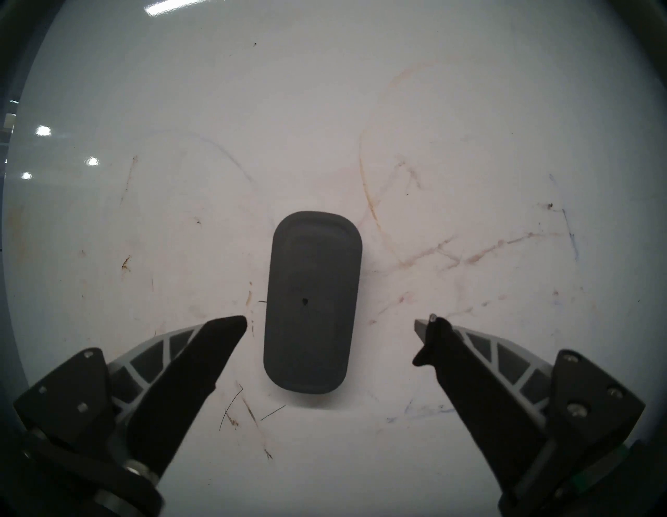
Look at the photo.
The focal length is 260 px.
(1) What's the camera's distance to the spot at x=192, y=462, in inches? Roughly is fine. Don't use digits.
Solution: Eight inches
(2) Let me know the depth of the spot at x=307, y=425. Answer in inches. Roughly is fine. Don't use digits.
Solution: Eight inches
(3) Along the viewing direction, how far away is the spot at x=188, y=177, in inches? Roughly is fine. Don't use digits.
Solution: Seven inches
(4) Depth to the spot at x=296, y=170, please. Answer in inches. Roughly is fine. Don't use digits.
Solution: Seven inches
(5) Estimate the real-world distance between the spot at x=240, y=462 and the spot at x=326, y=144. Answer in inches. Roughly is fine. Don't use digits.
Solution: Eleven inches
